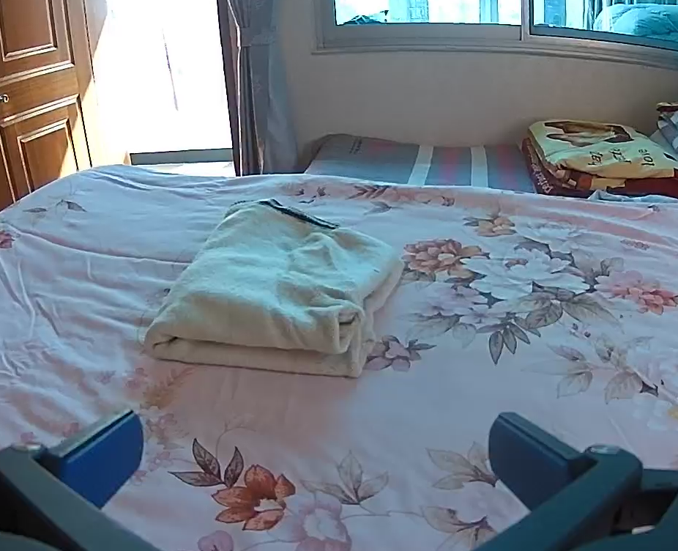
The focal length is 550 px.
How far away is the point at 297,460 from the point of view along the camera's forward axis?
0.386m

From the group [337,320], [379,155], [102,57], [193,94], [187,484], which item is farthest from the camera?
[193,94]

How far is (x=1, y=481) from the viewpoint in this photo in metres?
0.073

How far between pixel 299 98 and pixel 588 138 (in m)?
1.196

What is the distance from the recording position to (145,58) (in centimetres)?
289.7

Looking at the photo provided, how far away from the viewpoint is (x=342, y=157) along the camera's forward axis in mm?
2034

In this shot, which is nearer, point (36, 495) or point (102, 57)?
point (36, 495)

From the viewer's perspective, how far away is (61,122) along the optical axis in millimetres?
2246

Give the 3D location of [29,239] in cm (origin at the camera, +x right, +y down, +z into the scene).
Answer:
(-45.6, -5.7, 71.9)

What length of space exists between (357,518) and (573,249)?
0.458 metres

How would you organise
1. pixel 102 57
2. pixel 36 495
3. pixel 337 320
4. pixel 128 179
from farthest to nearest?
1. pixel 102 57
2. pixel 128 179
3. pixel 337 320
4. pixel 36 495

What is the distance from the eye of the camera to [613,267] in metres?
0.604

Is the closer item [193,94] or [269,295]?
[269,295]

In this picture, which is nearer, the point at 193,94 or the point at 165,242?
the point at 165,242

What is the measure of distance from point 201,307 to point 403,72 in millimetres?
1893

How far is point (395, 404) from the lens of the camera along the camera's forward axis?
43.9cm

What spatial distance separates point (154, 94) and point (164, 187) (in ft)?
8.111

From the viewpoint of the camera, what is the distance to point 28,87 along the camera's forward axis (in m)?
2.037

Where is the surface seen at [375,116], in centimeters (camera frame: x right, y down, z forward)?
(15.3, -66.3, 222.1)

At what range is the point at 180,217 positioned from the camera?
0.799 meters

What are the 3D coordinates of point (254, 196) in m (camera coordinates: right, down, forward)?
(-0.134, -0.125, 0.859)

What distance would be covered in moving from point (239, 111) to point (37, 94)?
93.7 cm

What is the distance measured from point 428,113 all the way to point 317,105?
47.1cm
